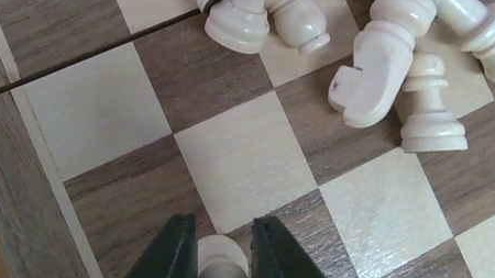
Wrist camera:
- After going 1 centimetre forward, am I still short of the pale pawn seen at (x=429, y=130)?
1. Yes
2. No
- 1. Yes
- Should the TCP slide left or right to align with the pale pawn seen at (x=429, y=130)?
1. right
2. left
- 1. right
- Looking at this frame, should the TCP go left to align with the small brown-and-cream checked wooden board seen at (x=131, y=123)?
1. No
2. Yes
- 2. Yes
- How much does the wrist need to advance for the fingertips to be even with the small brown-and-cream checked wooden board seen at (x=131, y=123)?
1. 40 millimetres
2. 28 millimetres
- 2. 28 millimetres
